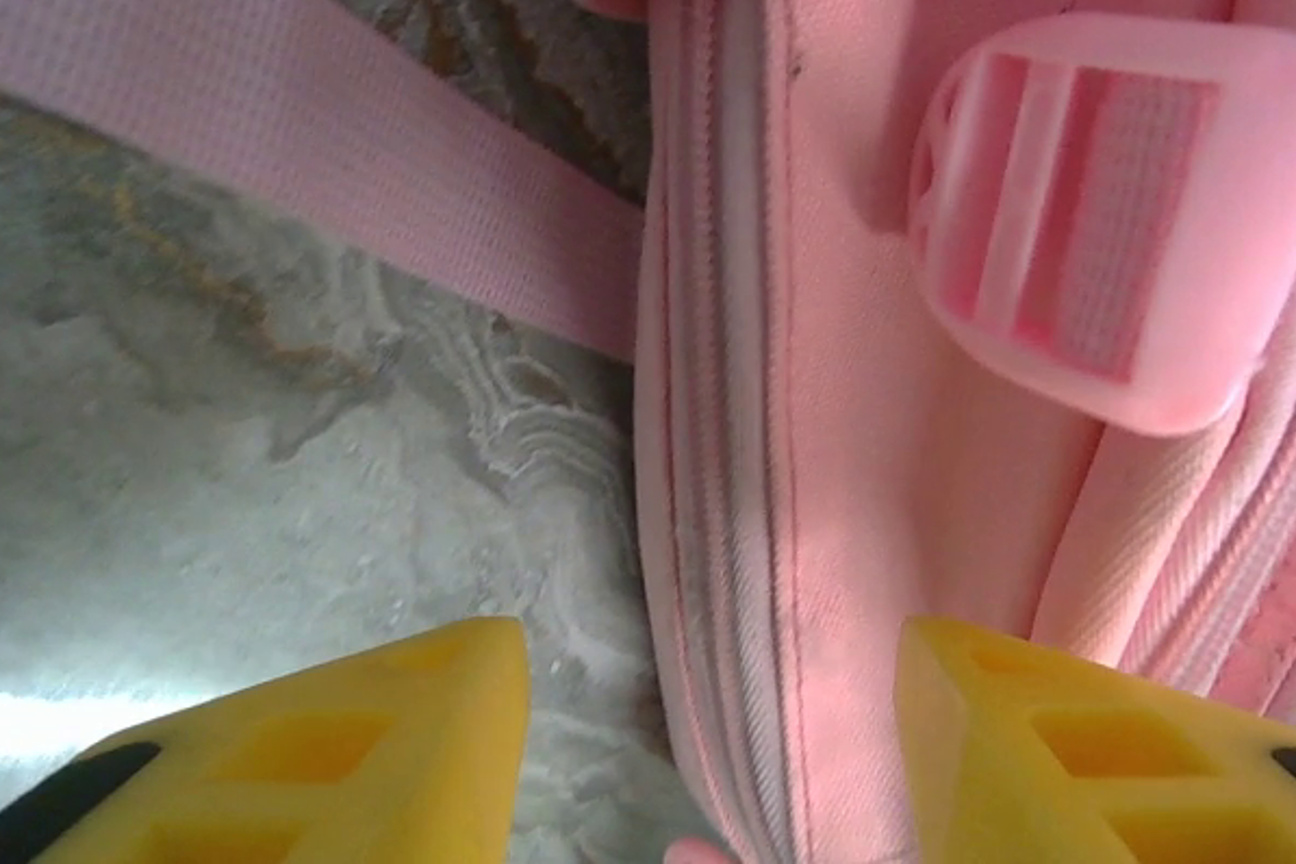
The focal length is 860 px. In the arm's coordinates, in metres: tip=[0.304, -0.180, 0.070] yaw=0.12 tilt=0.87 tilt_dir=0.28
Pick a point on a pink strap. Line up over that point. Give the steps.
Pink strap: at (146, 27)
Going straight down, the gripper lands at: (424, 498)
Offset right in the picture ≈ -0.025 m
Offset up in the picture ≈ 0.067 m
Picture right, in the arm's axes = (cos(yaw), sin(yaw)) = (cos(0.12), sin(0.12)) = (0.993, 0.120)
Picture up, in the arm's axes = (-sin(yaw), cos(yaw)) = (-0.120, 0.993)
Move = offset right * picture right + offset up * picture up = -0.025 * (0.993, 0.120) + 0.067 * (-0.120, 0.993) = (-0.033, 0.064) m
New position = tip + move = (0.304, -0.180) + (-0.033, 0.064) = (0.271, -0.116) m
Length of the move = sqrt((-0.033)^2 + 0.064^2) = 0.072 m
Lined up to begin with (within 0.02 m)? 0.072 >= 0.02, so no
